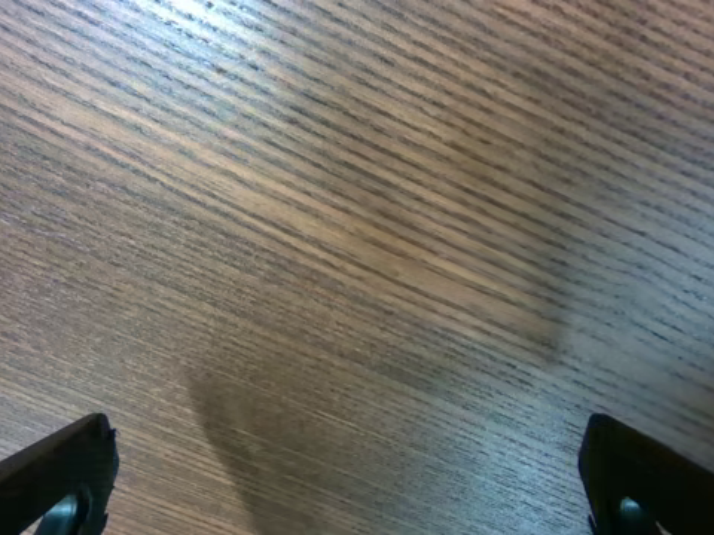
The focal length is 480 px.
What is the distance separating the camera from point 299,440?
0.401ft

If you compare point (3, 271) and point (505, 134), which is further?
point (3, 271)

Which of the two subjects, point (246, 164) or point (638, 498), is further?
point (246, 164)

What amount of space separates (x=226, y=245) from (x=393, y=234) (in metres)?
0.036

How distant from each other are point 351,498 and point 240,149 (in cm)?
9.3

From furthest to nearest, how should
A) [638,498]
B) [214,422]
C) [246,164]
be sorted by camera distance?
[214,422], [246,164], [638,498]

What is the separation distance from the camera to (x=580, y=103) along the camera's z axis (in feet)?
0.289

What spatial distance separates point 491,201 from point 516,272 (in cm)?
1.6

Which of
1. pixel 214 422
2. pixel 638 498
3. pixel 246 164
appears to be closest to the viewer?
pixel 638 498

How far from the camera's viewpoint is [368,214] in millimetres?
99

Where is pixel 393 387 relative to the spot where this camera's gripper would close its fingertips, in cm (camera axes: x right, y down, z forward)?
(1.0, -0.6, 1.9)

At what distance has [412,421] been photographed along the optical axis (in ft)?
0.383

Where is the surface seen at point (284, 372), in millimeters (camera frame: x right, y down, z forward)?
(-17, 25, 115)

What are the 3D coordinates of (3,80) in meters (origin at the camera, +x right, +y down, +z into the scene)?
(-0.072, -0.038, 0.096)

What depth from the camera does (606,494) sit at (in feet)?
0.285

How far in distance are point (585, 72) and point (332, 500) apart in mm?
116

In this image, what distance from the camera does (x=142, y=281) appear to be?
110 mm

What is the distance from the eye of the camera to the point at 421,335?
108 mm

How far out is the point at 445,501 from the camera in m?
0.125

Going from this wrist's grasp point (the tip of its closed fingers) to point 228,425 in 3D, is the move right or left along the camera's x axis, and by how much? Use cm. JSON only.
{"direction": "left", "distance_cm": 3.1}

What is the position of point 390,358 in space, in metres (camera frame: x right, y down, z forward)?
(0.008, 0.021, 0.111)

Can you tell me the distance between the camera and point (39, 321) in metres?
0.117

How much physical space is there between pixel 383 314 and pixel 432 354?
0.049ft

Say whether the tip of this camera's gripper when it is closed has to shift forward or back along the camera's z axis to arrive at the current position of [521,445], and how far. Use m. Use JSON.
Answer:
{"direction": "forward", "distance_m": 0.021}

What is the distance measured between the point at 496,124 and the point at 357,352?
57 millimetres

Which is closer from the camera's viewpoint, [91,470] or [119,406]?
[91,470]

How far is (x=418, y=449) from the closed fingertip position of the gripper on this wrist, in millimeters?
32
